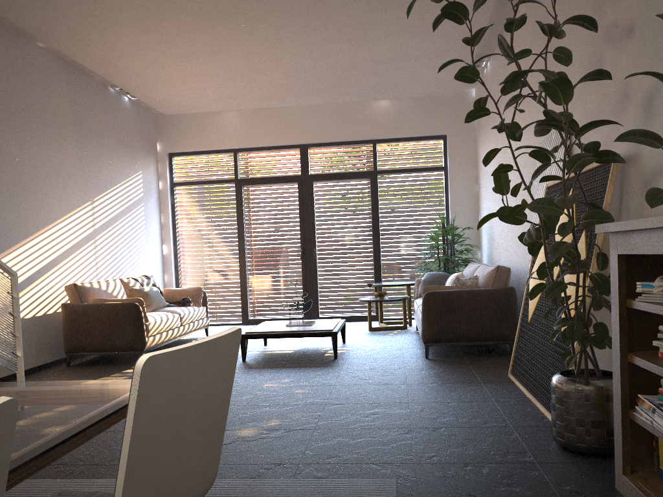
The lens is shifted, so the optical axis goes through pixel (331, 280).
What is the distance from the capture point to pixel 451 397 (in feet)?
13.9

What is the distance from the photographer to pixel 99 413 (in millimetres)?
1438

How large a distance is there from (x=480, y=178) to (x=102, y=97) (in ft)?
18.0

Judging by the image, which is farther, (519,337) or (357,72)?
(357,72)

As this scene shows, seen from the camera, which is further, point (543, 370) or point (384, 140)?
point (384, 140)

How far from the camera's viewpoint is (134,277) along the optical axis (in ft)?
25.2

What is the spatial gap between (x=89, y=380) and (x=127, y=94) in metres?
7.31

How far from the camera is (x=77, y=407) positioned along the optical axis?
151cm

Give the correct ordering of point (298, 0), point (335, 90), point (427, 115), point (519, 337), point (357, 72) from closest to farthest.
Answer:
point (519, 337), point (298, 0), point (357, 72), point (335, 90), point (427, 115)

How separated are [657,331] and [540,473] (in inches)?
33.7

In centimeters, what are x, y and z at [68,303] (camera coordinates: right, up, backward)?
(-289, -25, -629)

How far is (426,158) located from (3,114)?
233 inches

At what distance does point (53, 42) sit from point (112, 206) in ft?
7.82

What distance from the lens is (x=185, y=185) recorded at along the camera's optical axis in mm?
9524

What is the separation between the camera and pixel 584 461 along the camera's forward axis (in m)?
2.87

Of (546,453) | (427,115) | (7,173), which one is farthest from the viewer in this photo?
(427,115)

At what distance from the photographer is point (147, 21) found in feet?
18.1

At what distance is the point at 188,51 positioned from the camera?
250 inches

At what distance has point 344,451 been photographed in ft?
10.4

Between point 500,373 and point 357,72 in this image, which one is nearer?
point 500,373

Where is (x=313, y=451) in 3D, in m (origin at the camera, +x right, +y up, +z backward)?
(-0.10, -0.96, -3.19)

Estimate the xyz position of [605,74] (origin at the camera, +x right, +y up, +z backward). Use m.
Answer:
(1.24, 0.94, -2.61)

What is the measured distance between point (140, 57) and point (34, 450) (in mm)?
6227
